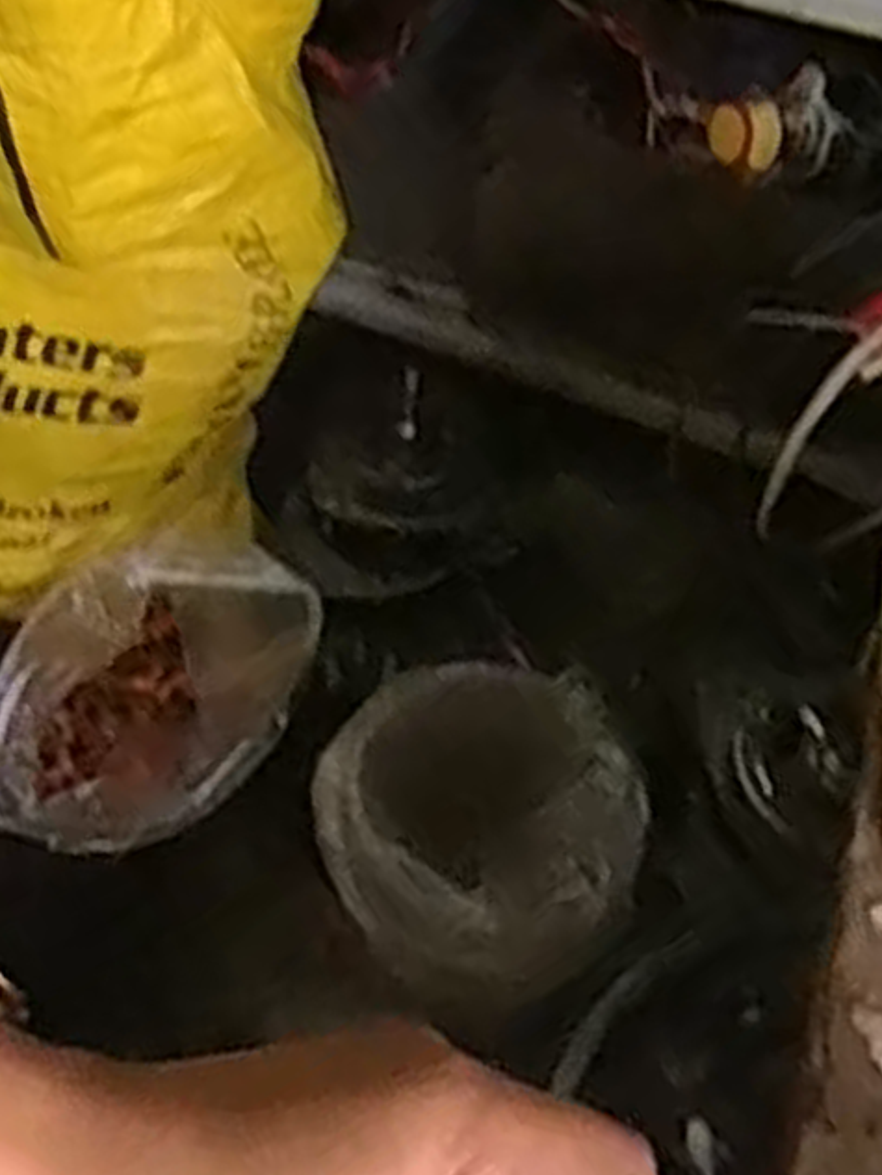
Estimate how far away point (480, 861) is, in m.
0.659
